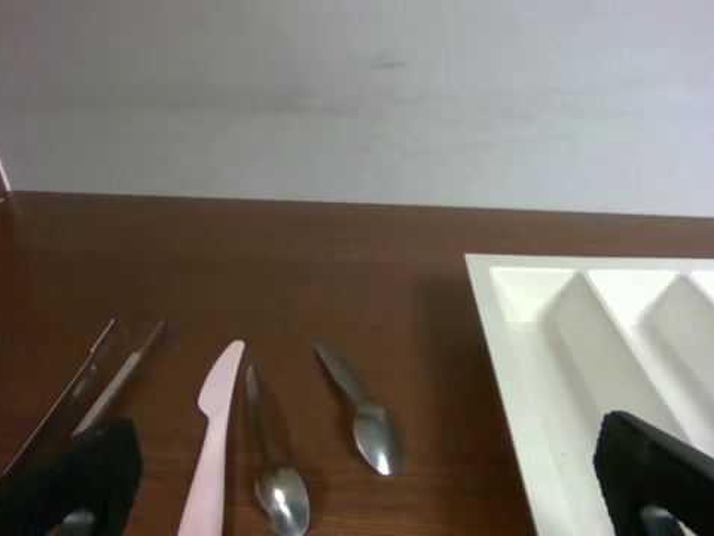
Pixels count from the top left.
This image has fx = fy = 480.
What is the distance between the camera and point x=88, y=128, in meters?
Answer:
0.610 m
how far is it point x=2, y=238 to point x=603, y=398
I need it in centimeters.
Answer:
61.2 cm
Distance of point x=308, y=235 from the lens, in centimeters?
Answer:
54.7 cm
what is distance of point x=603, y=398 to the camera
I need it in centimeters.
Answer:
32.1 cm
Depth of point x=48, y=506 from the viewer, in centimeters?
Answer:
7.0 cm
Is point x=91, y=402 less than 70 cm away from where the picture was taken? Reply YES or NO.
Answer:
YES
